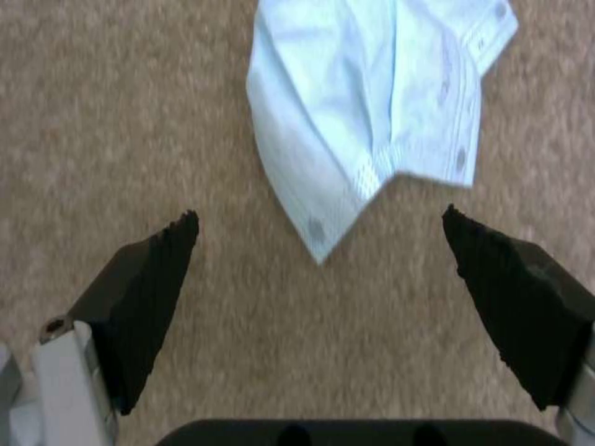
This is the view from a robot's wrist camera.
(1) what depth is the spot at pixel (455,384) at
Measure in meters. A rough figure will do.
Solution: Approx. 0.12 m
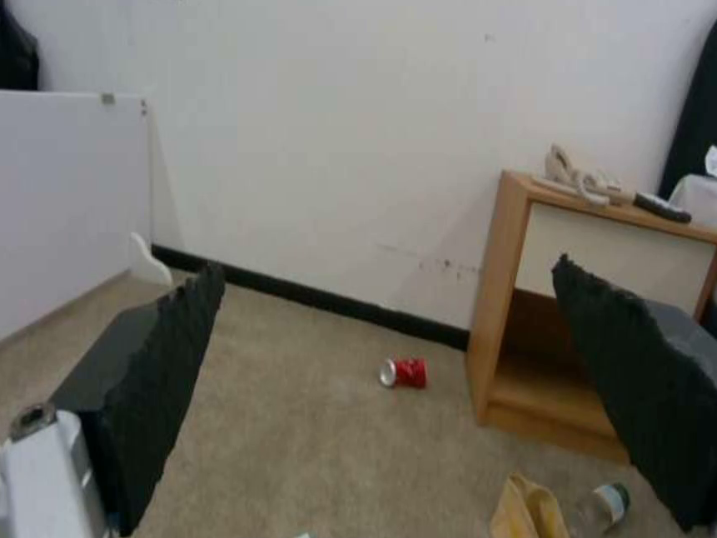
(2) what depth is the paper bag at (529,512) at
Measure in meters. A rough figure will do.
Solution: Approx. 0.71 m
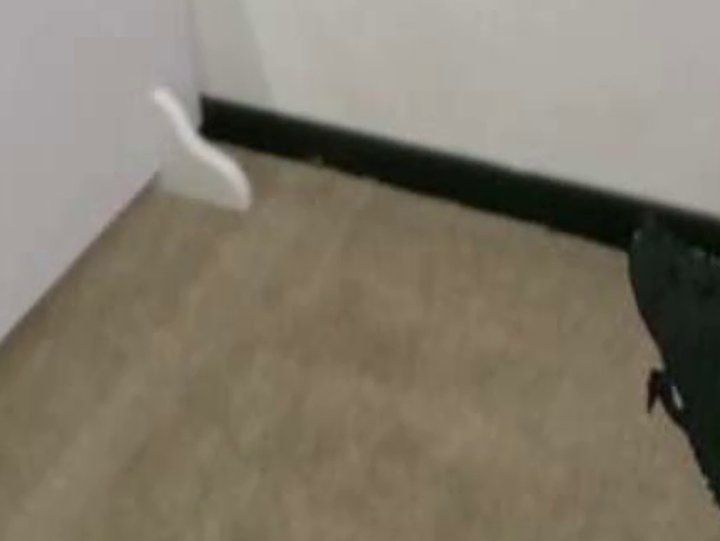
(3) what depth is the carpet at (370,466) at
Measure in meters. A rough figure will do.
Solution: Approx. 0.76 m
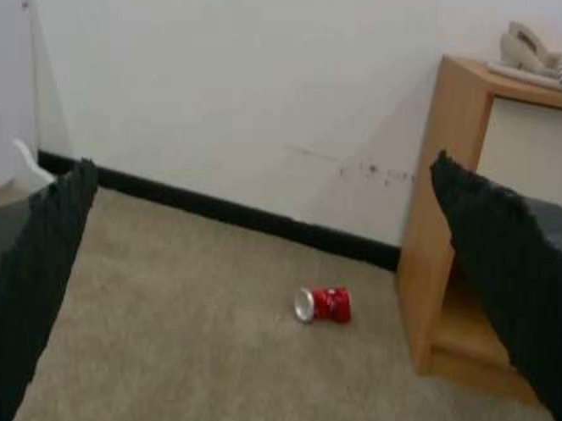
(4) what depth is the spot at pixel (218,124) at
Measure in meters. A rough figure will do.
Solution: Approx. 1.09 m
